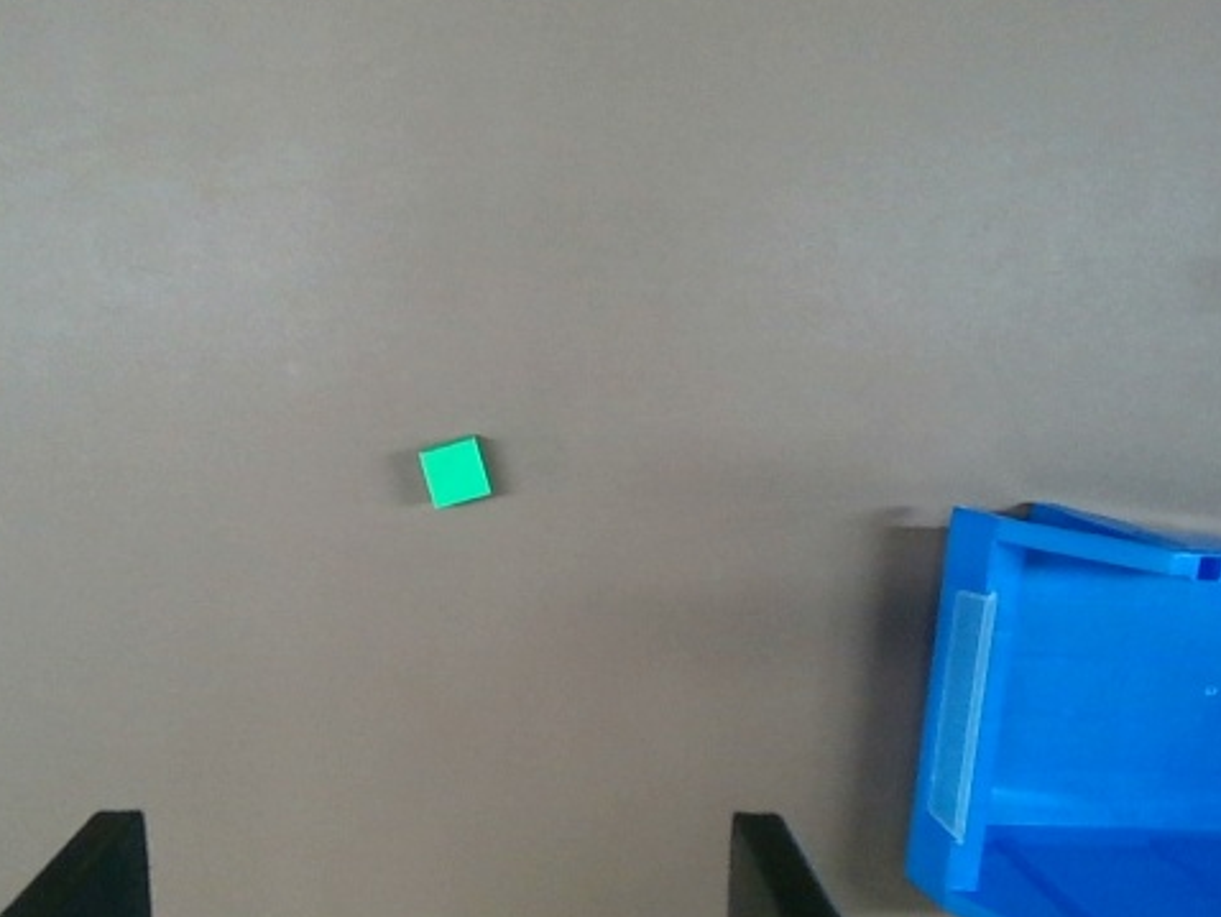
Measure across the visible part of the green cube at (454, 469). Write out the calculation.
True size ~ 3.9 cm
Edges: (448, 443), (464, 505)
Apparent size = sqrt((464 - 448)**2 + (505 - 443)**2) = 64 px
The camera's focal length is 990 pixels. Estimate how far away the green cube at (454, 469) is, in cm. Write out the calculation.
Depth = focal length * true size / apparent size = 990 * 3.9 / 64 = 60.3 cm
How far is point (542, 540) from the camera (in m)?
0.633
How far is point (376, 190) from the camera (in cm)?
59.8
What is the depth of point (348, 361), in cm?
61.4
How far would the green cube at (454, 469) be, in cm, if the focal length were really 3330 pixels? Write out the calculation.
Depth = focal length * true size / apparent size = 3330 * 3.9 / 64 = 202.9 cm
